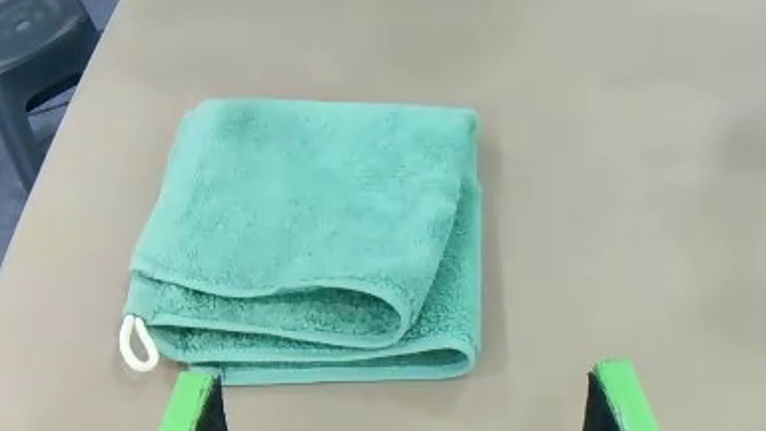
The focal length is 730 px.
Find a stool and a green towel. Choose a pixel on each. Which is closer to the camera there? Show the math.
Stool: at (32, 42), depth ≈ 129.4 cm
Green towel: at (312, 242), depth ≈ 39.1 cm
Compare the depths: 39.1 < 129.4
Closer to the camera: green towel
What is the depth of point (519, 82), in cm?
49.3
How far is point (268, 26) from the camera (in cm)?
54.0
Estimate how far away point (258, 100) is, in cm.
45.1
